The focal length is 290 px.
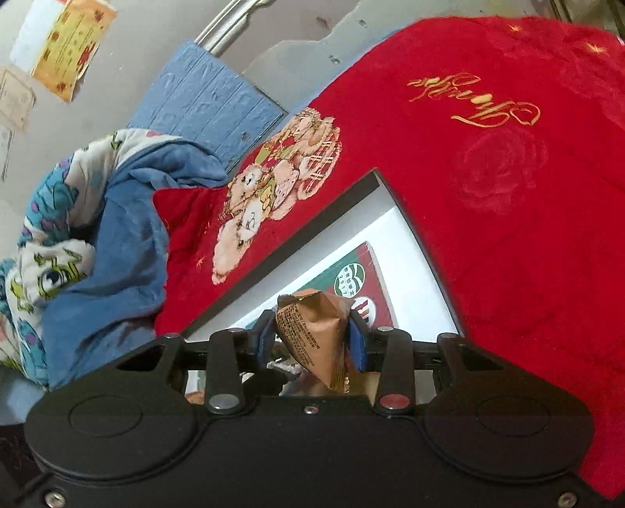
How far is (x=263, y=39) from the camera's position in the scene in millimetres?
676

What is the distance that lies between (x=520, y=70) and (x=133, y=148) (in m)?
0.830

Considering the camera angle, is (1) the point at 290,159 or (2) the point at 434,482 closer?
(2) the point at 434,482

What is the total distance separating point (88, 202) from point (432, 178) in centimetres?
78.6

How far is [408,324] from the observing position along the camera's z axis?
0.538ft

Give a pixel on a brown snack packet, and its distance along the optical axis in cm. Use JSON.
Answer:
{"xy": [313, 324], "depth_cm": 12.3}

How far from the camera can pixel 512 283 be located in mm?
125

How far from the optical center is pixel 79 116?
0.704m

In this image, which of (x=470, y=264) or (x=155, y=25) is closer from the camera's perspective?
(x=470, y=264)

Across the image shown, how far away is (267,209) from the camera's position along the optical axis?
0.432 metres

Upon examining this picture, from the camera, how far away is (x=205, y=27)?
0.631 m

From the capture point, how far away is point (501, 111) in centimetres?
18.2

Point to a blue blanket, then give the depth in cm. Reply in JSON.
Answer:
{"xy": [117, 242], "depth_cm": 59.4}

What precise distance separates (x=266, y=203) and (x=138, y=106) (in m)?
0.685

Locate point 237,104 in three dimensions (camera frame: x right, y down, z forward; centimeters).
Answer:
(-22.0, -42.7, 79.0)

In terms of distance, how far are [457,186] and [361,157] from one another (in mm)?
145

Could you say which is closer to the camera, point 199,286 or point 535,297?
point 535,297

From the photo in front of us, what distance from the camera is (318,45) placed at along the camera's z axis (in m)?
0.700

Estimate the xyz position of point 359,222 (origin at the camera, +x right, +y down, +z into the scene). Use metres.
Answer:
(0.039, -0.019, 0.234)
